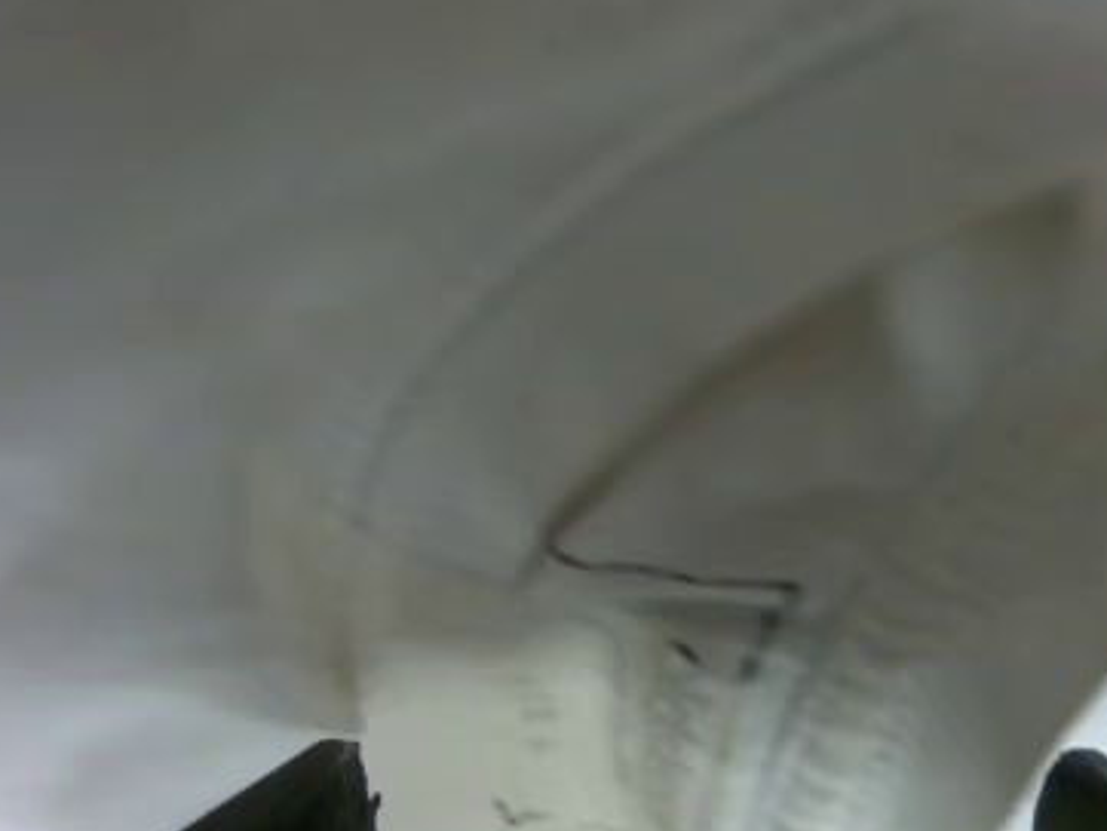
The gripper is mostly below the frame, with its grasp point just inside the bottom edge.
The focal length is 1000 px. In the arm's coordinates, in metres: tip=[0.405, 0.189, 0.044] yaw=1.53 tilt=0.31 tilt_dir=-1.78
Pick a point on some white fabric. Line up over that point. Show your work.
White fabric: at (584, 338)
Going straight down, the gripper lands at: (806, 564)
Gap right in the image ≈ -0.032 m
Gap up in the image ≈ 0.029 m
Image right, in the arm's axes = (cos(yaw), sin(yaw)) = (cos(1.53), sin(1.53)) = (0.041, 0.999)
Image up, in the arm's axes = (-sin(yaw), cos(yaw)) = (-0.999, 0.041)
Move = gap right × image right + gap up × image up = -0.032 × (0.041, 0.999) + 0.029 × (-0.999, 0.041) = (-0.030, -0.031) m
Goal = tip + move = (0.405, 0.189) + (-0.030, -0.031) = (0.375, 0.158) m
Distance to move = √((-0.030)² + (-0.031)²) = 0.043 m
Lined up before the move (within 0.02 m)? 0.043 ≥ 0.02, so no
